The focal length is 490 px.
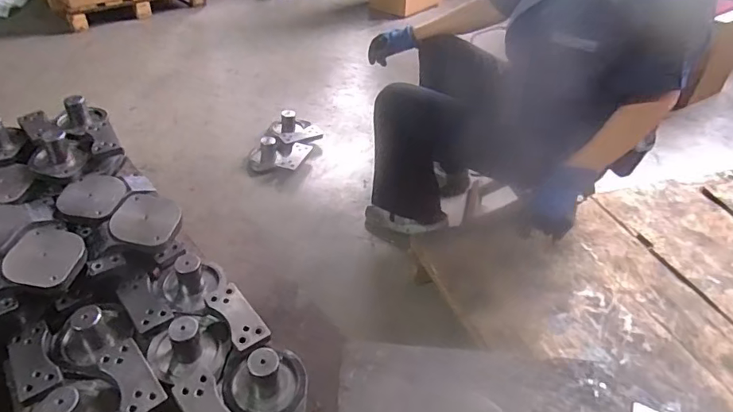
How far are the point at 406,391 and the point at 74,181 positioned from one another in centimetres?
83.8

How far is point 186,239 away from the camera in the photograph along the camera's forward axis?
1067mm

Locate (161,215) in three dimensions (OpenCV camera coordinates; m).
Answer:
(-0.415, 0.020, 0.946)

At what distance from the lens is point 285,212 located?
4.597ft

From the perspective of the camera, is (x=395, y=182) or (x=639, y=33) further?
(x=395, y=182)

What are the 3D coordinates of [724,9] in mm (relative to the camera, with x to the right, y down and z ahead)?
(1326, -744, 1965)

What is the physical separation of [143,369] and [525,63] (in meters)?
0.981

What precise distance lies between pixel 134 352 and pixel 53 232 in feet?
1.046

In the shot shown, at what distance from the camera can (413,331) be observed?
113.1cm

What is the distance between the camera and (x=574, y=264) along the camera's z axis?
3.815 ft

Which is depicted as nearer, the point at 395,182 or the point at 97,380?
the point at 97,380

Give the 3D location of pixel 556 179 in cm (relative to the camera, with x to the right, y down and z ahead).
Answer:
(40.9, -6.2, 112.9)

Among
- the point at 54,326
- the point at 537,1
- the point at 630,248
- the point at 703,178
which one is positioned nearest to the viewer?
the point at 54,326

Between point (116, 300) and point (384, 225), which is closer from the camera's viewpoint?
point (116, 300)

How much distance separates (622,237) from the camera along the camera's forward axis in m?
1.251

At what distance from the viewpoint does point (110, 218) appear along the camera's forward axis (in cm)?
93.4

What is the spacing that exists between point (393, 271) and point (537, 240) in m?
0.338

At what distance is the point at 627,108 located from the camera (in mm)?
1002

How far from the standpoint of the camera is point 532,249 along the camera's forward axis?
1167 mm

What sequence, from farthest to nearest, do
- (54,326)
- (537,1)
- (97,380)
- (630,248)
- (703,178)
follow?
(703,178) → (630,248) → (537,1) → (54,326) → (97,380)

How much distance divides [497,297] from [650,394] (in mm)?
295

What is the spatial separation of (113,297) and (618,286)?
1.049 meters

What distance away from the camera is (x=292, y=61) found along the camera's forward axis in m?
2.265
